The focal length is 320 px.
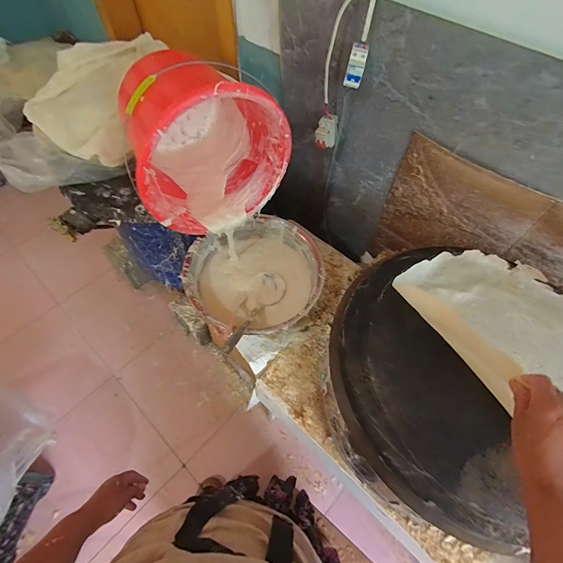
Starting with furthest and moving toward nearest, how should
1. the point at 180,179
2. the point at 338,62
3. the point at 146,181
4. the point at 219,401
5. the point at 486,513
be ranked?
the point at 219,401, the point at 180,179, the point at 338,62, the point at 146,181, the point at 486,513

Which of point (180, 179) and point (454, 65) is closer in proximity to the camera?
point (454, 65)

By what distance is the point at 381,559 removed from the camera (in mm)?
1123

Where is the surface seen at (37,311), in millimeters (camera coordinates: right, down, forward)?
(-1183, 147, 1572)

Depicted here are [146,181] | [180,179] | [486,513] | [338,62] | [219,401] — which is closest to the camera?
[486,513]

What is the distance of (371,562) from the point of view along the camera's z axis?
1.12 meters

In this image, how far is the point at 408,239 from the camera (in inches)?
40.45

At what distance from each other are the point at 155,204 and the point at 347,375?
55.3 cm

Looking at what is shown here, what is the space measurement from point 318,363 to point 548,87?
75.1cm

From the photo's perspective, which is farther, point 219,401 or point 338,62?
point 219,401

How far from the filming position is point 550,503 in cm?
33.4

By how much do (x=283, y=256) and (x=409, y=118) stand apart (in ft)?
1.64

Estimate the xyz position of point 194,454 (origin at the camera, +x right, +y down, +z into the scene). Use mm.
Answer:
(-348, 691, 1297)

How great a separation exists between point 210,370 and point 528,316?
1186 millimetres

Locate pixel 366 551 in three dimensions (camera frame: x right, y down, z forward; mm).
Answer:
(300, 947, 1136)

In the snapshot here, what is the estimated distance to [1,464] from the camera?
3.023 feet

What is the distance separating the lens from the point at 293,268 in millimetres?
1012

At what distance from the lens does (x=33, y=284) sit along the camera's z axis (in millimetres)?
1656

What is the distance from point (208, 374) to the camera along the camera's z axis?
1.45 meters

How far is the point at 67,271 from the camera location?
1672mm

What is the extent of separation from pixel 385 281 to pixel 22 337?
1.64 m

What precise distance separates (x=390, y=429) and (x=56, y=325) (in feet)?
5.33

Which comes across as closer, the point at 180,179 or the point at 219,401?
the point at 180,179
